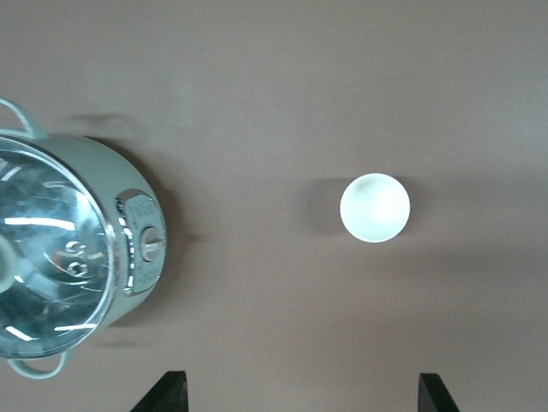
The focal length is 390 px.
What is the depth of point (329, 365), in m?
0.572
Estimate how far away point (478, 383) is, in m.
0.570
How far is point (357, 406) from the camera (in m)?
0.585
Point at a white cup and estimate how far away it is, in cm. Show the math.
Pixel: (375, 203)
Opposite edges: (340, 207), (409, 207)
Span in the image = 409 − 340 = 69 px
Real span ≈ 8.2 cm
Depth = focal length × real span ÷ span in the image = 390 × 8.2 ÷ 69 = 46.3 cm
